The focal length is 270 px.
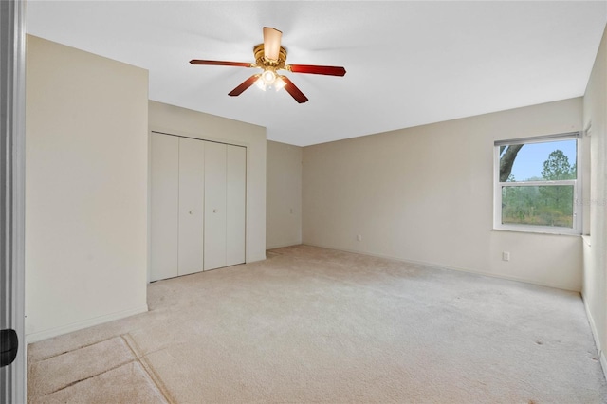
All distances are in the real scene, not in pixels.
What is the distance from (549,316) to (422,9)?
3.04 meters

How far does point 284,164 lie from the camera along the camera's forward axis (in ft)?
20.9

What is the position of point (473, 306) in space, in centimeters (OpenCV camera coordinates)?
(183, 112, 295)

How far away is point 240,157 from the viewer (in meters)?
4.68

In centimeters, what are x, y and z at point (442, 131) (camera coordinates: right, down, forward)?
(228, -116, 450)

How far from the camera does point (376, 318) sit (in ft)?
8.79

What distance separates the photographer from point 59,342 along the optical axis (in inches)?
86.5

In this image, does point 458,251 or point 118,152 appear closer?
point 118,152

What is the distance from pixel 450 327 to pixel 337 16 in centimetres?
273

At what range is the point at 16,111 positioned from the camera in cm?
61

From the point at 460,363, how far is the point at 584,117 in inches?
130

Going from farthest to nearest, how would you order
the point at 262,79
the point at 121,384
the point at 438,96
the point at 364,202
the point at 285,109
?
the point at 364,202 → the point at 285,109 → the point at 438,96 → the point at 262,79 → the point at 121,384

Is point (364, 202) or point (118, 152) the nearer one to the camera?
point (118, 152)

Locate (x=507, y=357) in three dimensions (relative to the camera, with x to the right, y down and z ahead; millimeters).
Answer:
(1507, 1144, 2027)

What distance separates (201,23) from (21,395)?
2.24 meters

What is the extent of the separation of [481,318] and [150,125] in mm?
4449

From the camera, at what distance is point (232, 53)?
8.01 feet

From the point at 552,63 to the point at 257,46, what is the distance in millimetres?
2684

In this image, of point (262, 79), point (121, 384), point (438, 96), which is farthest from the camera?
point (438, 96)

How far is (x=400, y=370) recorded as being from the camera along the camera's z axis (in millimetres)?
1884

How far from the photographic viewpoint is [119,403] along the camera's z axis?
157 centimetres

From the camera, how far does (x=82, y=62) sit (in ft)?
8.02

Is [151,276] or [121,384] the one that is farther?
[151,276]
